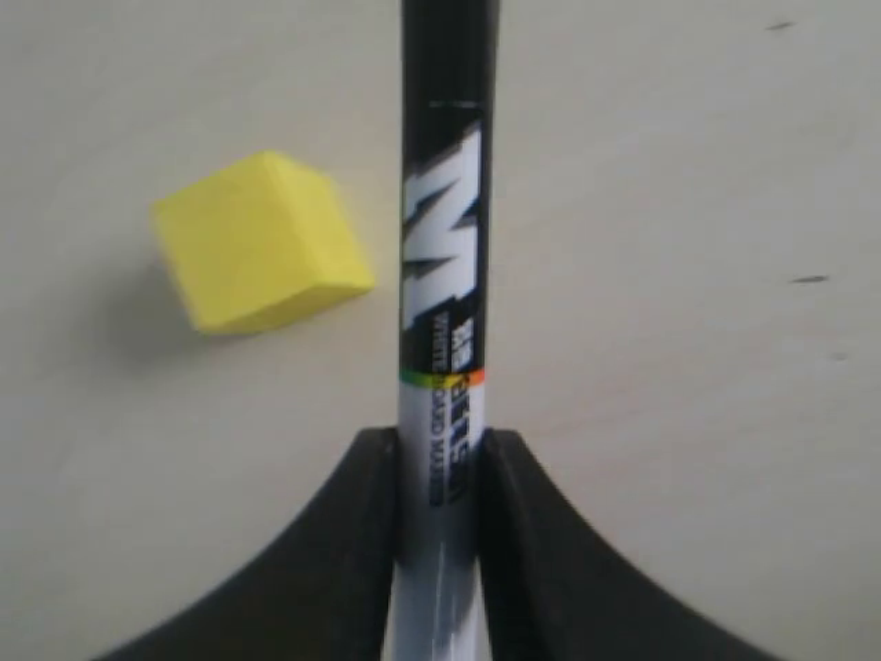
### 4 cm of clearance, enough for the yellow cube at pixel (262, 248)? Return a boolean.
false

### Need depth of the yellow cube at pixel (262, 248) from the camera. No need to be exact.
11 in

